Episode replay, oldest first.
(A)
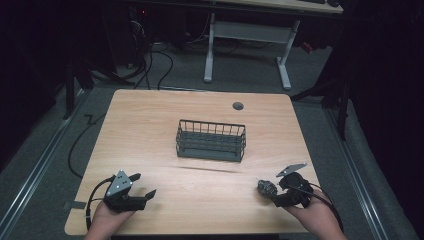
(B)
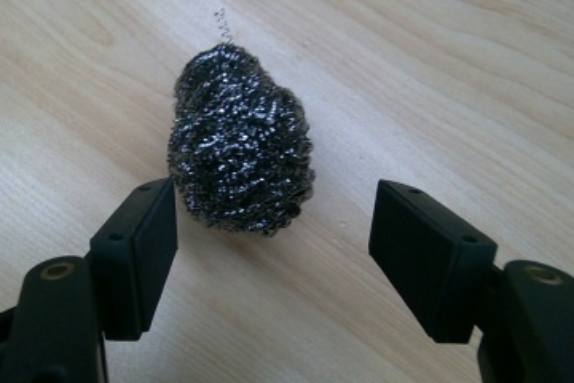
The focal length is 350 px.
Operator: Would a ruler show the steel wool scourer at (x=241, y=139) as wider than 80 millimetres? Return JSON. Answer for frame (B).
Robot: {"result": false}
